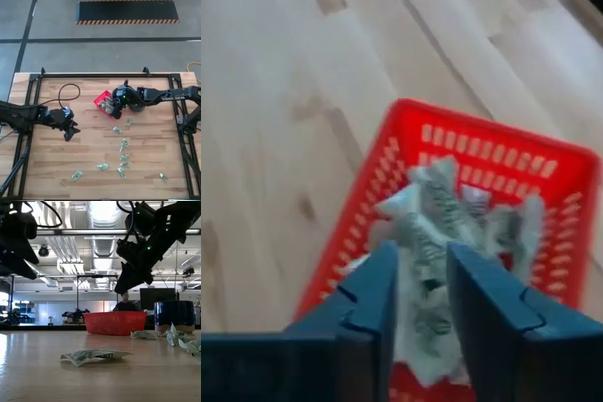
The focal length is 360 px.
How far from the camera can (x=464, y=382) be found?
175mm

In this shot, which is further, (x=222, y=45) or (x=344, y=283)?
(x=222, y=45)

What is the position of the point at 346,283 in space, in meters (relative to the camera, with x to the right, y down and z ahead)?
(-0.012, 0.018, 0.078)

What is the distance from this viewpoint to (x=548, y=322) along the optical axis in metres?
0.063

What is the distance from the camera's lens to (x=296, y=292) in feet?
0.709

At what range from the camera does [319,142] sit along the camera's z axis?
25.7 cm

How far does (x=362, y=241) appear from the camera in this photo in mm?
195

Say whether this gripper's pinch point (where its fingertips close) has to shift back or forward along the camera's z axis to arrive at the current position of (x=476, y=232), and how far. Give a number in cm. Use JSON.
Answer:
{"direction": "forward", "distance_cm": 7.8}

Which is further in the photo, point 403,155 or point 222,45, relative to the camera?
point 222,45

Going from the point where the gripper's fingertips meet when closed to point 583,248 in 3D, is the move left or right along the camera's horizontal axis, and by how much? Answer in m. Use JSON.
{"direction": "right", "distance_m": 0.073}

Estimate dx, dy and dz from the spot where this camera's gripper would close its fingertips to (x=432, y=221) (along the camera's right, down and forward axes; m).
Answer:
(0.006, -0.008, 0.070)

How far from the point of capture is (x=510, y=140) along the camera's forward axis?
19.3 centimetres

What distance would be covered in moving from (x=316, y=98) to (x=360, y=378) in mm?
256

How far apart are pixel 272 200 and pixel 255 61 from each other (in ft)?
0.415

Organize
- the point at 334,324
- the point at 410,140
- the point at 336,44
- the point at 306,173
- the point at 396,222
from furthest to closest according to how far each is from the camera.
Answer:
the point at 336,44, the point at 306,173, the point at 410,140, the point at 396,222, the point at 334,324

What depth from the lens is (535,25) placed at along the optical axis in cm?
29.6

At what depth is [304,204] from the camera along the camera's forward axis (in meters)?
0.238

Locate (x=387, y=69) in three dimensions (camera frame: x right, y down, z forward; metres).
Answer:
(-0.011, -0.102, 0.282)

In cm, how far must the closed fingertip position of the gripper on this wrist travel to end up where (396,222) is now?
7.7

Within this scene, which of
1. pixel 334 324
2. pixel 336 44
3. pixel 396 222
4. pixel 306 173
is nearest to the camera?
pixel 334 324

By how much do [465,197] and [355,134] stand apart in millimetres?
93

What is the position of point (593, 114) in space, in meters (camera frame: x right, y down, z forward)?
(0.137, -0.062, 0.260)

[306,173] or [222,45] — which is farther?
[222,45]

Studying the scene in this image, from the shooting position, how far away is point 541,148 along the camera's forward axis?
0.190m

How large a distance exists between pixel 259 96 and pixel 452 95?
0.482 feet

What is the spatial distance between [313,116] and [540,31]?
19.4cm
